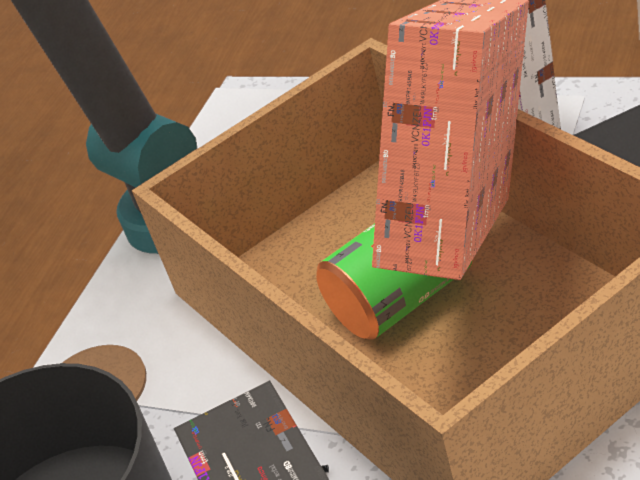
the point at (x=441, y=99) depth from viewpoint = 75.1 cm
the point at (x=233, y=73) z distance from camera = 247.9 cm
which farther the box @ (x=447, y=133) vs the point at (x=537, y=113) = the point at (x=537, y=113)
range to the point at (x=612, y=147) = 106.0 cm
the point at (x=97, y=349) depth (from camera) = 104.0 cm
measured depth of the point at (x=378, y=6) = 254.5 cm
